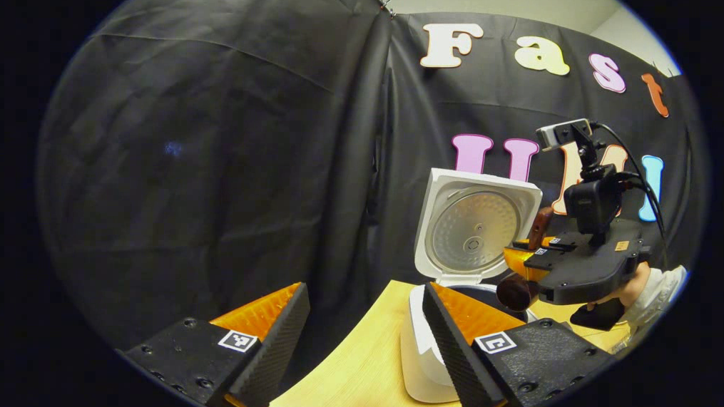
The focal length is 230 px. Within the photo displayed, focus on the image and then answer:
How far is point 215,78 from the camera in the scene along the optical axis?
0.845ft

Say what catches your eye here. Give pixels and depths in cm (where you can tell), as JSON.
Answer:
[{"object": "dark bowl", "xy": [516, 291]}, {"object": "rice cooker", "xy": [423, 354], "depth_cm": 23.1}, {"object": "wooden table", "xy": [355, 383]}, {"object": "lid", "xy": [472, 229], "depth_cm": 39.3}]

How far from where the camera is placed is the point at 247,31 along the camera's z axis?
259mm

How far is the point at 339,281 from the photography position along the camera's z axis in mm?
760

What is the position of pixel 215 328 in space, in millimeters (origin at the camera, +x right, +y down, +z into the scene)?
(-64, 64, 70)

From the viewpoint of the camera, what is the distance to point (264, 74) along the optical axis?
1.113ft

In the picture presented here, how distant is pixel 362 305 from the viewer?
909mm

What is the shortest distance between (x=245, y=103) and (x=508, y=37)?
1.032m

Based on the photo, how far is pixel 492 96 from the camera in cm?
65.5

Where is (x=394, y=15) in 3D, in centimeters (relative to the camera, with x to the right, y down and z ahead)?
(16.9, -113.0, 80.5)

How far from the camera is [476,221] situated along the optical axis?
0.385m

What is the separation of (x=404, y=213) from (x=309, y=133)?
0.486 meters

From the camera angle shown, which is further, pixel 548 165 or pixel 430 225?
pixel 548 165

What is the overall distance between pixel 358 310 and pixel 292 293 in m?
0.892

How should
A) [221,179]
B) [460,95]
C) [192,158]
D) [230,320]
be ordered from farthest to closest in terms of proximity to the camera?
[460,95] → [221,179] → [192,158] → [230,320]

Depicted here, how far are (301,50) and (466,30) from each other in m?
0.815

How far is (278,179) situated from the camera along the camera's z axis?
0.450 meters

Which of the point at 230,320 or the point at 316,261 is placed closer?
the point at 230,320
